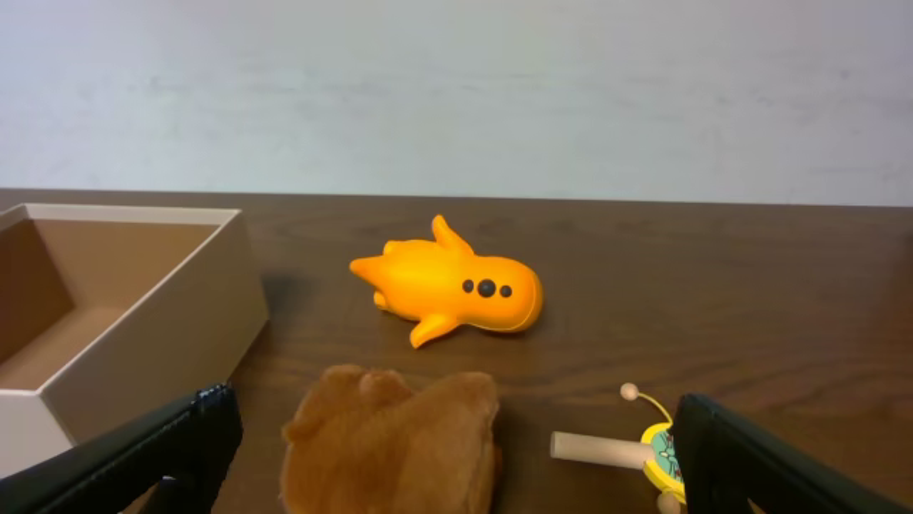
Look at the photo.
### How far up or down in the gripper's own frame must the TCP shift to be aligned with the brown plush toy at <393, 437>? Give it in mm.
Down by 90 millimetres.

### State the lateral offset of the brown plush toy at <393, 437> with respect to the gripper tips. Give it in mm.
Left by 27 millimetres.

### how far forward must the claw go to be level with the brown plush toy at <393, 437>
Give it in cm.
8.3 centimetres.

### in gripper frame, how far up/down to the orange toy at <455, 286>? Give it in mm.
Down by 92 millimetres.

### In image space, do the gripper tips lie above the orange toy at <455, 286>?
No.

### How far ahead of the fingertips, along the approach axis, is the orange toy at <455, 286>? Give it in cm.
23.1 centimetres.

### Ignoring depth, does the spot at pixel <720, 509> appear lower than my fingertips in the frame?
Yes.

